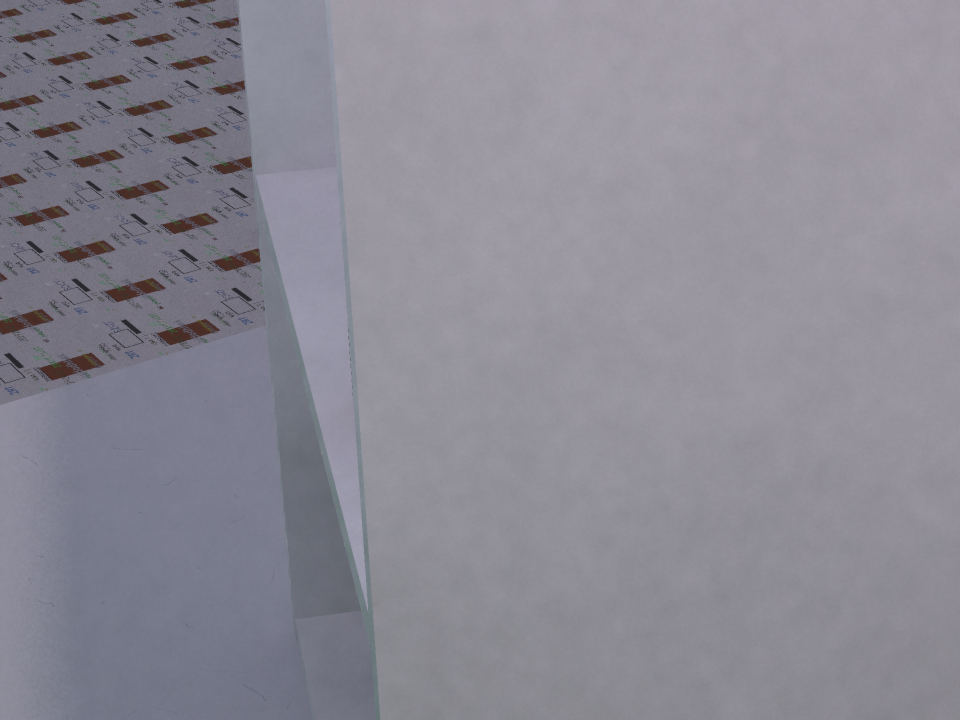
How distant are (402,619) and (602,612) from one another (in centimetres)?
7.4

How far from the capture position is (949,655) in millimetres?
809

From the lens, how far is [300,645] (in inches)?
50.16

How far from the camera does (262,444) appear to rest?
1.532 metres

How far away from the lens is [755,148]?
0.699m

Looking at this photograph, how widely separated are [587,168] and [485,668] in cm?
19.5

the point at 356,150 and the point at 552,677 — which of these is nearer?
the point at 356,150

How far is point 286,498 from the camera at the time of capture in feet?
4.137

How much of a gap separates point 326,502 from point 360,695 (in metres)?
0.119

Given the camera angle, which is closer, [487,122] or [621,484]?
[487,122]

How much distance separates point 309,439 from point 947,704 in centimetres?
51.9

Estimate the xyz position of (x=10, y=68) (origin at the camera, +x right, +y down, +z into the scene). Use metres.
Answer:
(-1.023, -0.635, 4.612)

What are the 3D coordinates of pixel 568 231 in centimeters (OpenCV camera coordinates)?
(2.9, -4.2, 69.9)

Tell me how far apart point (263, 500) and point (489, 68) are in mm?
828

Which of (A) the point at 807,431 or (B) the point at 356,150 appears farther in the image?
(A) the point at 807,431

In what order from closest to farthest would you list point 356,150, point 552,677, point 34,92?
point 356,150 < point 552,677 < point 34,92

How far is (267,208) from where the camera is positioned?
1.124 m

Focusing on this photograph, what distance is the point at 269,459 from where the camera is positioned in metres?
1.512

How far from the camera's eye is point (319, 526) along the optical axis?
1.274 meters

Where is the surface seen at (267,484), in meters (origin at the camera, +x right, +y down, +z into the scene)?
(-0.149, 0.087, 1.480)

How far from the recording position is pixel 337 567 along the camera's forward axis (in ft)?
4.228

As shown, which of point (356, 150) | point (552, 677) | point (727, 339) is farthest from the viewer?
point (552, 677)

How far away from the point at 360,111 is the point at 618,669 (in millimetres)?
241
